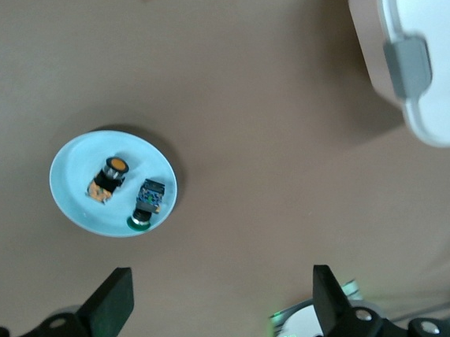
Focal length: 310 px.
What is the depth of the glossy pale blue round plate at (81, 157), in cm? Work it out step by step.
True size ≈ 18.8 cm
Edge pixels: (50, 183), (176, 183)
Size in pixels = 176 - 50 = 126 px
Depth = focal length · true size / size in pixels = 310 · 18.8 / 126 = 46.3 cm
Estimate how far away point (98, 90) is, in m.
0.423
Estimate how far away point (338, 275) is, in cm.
63.4
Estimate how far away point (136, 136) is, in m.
0.457
